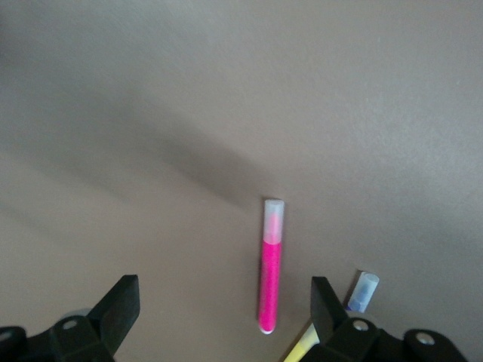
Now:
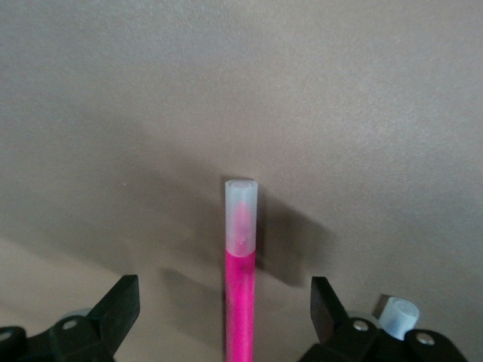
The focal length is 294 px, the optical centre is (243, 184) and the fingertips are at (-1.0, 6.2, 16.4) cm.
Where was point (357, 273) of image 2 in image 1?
[342, 256]
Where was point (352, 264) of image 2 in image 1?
[340, 250]
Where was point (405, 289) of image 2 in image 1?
[372, 266]
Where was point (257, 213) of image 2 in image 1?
[283, 220]
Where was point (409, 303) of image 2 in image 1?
[374, 275]
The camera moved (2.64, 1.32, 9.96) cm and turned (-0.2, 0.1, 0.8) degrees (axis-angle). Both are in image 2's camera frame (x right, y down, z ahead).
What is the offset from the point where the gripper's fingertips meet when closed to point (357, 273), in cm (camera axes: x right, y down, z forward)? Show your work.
Same point in image 1: (342, 256)
Lens distortion: small
Without the rotation = (342, 256) rotated by (0.2, -0.1, -0.8) degrees = (342, 253)
Parallax in y = 253 - 273 = -20 px
Pixels from centre = 253 - 184 = 69 px
Depth = (focal length * move down - pixels from centre * move ahead) / parallax = (294 * 1.32 - 69 * 9.96) / (-20) = (388.08 - 687.24) / (-20) = -299.16 / (-20) = 15.0 cm
Right of the camera = (x - centre x) * depth / focal length = (357 - 243) * 15.0 / 294 = 5.8 cm
Down from the camera = (y - centre y) * depth / focal length = (273 - 184) * 15.0 / 294 = 4.5 cm
From the fingertips = (right, down, depth) - fingertips = (5.8, 4.5, 15.0) - (-1.0, 6.2, 16.4) = (6.8, -1.7, -1.4) cm
Would closing now pinch that exact spot? no
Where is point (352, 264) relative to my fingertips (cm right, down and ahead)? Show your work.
Same point in image 1: (340, 250)
Lens distortion: small
Without the rotation = (340, 250) rotated by (0.2, -0.1, -0.8) degrees = (340, 248)
Parallax in y = 248 - 264 = -16 px
Pixels from centre = 248 - 184 = 64 px
Depth = (focal length * move down - pixels from centre * move ahead) / parallax = (294 * 1.32 - 64 * 9.96) / (-16) = (388.08 - 637.44) / (-16) = -249.36 / (-16) = 15.6 cm
Right of the camera = (x - centre x) * depth / focal length = (352 - 243) * 15.6 / 294 = 5.8 cm
Down from the camera = (y - centre y) * depth / focal length = (264 - 184) * 15.6 / 294 = 4.2 cm
From the fingertips = (right, down, depth) - fingertips = (5.8, 4.2, 15.6) - (-1.0, 6.2, 16.4) = (6.8, -2.0, -0.8) cm
Would closing now pinch that exact spot? no
